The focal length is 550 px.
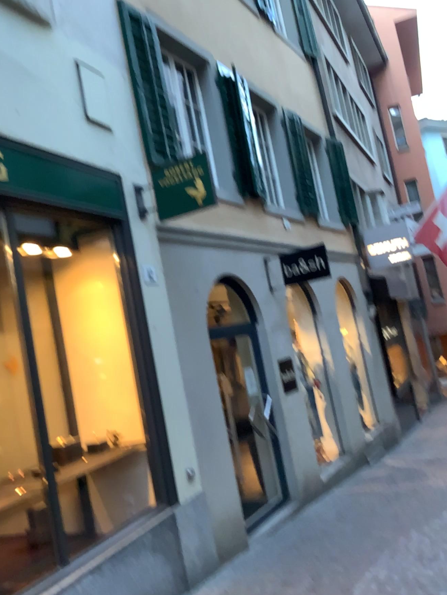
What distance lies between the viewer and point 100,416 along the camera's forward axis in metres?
4.46

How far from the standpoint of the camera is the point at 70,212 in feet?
12.9

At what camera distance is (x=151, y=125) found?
4.68m

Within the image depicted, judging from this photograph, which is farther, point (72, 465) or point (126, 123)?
point (126, 123)

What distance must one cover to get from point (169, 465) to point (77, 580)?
1196 mm

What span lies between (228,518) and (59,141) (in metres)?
3.44

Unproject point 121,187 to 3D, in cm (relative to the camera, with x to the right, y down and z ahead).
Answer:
(-84, -91, 446)

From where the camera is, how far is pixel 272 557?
455 cm

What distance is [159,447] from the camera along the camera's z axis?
4.32 m

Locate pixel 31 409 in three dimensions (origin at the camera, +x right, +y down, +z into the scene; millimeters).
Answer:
(-1163, 678, 3335)

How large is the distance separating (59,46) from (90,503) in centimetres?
359

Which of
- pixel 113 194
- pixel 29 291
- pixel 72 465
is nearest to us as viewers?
pixel 72 465

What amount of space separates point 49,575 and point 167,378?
1.70m

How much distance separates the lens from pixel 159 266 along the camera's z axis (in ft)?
15.7

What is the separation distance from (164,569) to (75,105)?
3.49 m

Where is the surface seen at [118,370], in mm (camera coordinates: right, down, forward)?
(-847, 593, 4436)

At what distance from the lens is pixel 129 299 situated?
4421 mm

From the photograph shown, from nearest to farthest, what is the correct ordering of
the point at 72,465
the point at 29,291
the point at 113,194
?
the point at 72,465, the point at 113,194, the point at 29,291

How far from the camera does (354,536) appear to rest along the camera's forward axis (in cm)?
458

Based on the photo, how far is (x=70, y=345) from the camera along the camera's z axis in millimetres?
4582

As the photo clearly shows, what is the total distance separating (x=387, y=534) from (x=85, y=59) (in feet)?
14.9

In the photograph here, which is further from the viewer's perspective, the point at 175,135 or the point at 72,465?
the point at 175,135
